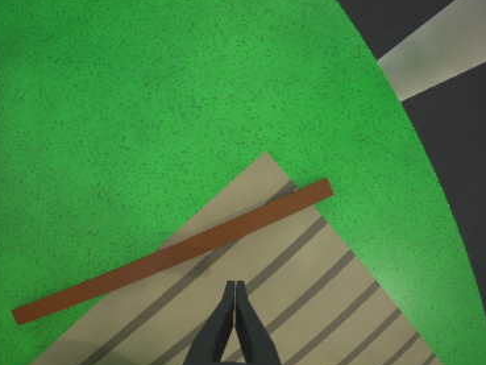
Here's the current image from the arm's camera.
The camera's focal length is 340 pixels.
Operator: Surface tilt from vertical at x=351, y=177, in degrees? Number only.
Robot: 90
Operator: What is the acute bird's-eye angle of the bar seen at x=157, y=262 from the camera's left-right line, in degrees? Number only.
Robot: 24
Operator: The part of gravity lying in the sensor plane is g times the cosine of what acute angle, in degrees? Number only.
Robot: 85
